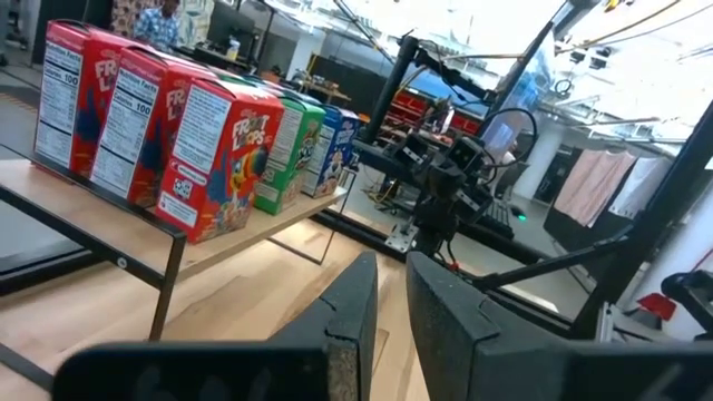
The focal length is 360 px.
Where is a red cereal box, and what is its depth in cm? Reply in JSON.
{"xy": [82, 48], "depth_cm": 26.6}
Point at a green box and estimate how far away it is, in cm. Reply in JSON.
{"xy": [279, 188], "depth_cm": 38.8}
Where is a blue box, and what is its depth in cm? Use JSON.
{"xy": [330, 154], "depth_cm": 49.1}
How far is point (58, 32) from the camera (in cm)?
26.6
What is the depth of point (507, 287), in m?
0.86
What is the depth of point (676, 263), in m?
3.52
